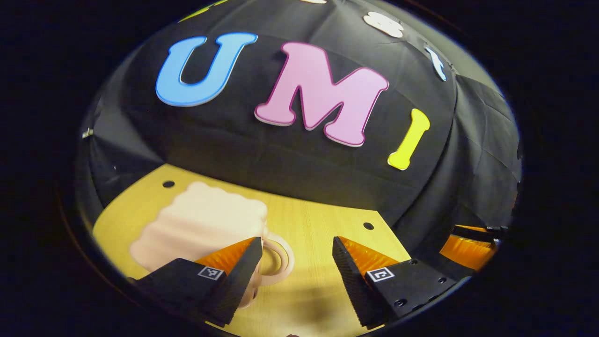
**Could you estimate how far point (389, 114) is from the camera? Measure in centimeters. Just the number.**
41.3

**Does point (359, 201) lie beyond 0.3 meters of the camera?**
Yes.

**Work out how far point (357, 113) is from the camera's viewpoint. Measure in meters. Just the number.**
0.398

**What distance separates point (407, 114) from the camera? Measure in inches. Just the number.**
16.2

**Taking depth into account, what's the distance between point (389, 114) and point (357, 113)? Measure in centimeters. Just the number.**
12.8

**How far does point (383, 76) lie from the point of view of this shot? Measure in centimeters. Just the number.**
33.0

